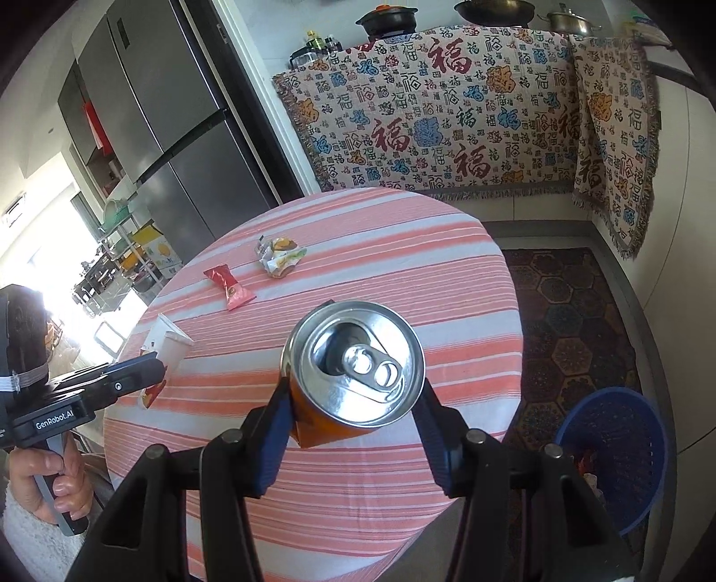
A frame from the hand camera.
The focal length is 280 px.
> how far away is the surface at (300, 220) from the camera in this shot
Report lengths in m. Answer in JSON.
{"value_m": 0.495}
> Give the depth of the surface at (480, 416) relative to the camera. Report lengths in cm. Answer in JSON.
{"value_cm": 17.4}
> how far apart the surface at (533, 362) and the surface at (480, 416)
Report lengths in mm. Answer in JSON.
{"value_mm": 566}
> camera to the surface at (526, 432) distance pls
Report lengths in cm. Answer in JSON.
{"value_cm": 49.0}
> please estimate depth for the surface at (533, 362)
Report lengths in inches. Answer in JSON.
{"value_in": 23.4}
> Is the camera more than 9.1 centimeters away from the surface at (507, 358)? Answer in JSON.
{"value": true}
